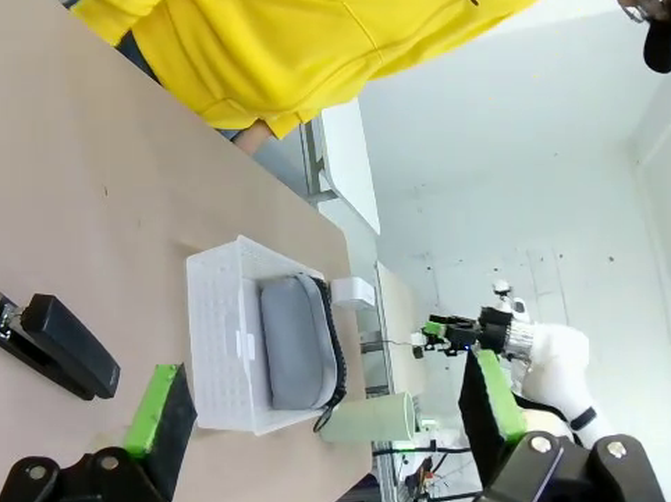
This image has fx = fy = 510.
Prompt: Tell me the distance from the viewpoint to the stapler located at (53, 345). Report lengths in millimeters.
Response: 299

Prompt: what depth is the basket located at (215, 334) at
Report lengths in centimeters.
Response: 52.4

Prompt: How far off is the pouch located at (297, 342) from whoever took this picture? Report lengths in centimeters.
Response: 65.7

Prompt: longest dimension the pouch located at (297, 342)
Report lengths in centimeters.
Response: 19.2

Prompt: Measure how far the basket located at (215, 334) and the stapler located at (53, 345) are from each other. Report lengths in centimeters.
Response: 24.1

